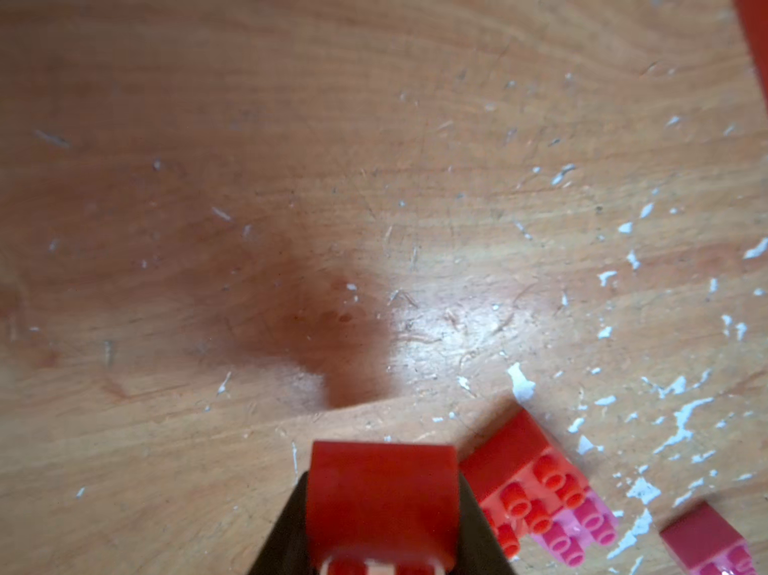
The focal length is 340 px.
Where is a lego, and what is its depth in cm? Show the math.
Location: (703, 542)
Edge pixels: (686, 572), (738, 533)
Apparent size = sqrt((738 - 686)**2 + (572 - 533)**2) = 65 px
True size ~ 3.3 cm
Depth = focal length * true size / apparent size = 340 * 3.3 / 65 = 17.3 cm
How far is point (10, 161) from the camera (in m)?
0.080
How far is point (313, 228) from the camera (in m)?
0.098
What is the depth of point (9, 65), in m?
0.074
